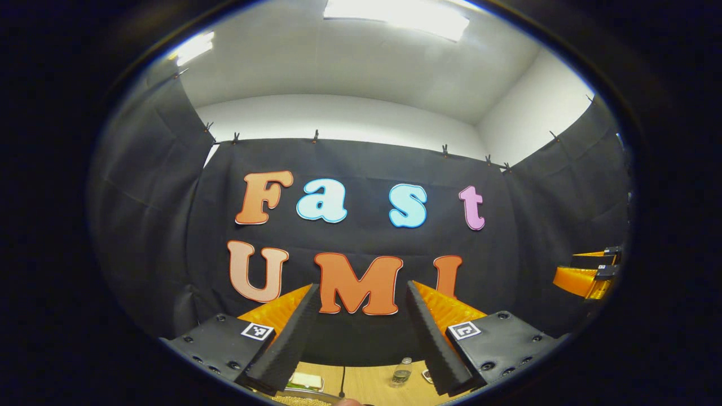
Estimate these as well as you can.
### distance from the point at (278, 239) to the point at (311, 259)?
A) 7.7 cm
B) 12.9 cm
B

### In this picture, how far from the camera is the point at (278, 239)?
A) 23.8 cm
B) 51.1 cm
B

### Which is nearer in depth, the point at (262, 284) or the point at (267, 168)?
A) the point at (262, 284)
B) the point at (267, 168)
A

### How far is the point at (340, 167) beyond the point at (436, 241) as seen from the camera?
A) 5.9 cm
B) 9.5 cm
B

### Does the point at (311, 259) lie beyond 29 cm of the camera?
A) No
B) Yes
B

